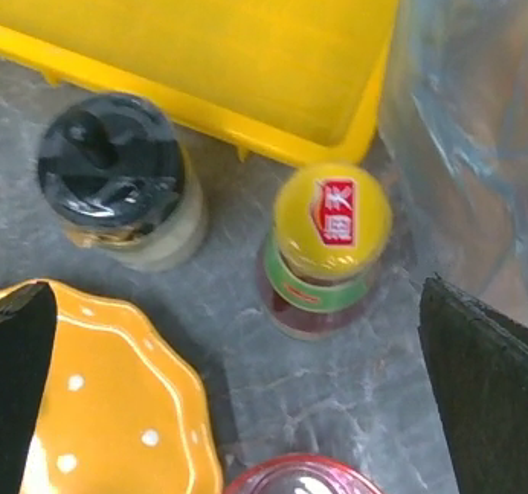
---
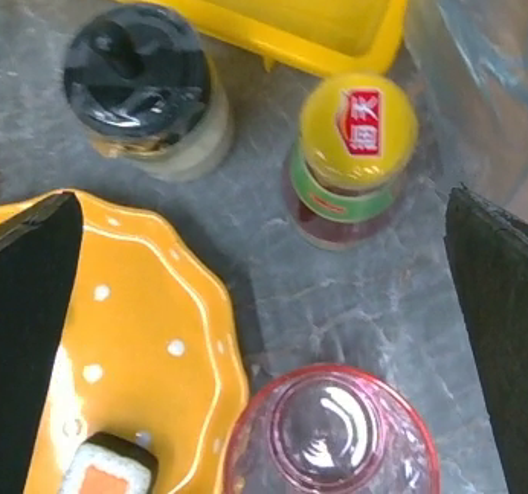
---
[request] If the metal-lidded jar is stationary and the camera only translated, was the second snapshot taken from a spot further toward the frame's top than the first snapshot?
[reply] No
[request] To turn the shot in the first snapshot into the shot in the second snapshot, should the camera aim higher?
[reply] No
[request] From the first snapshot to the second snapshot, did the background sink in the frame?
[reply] No
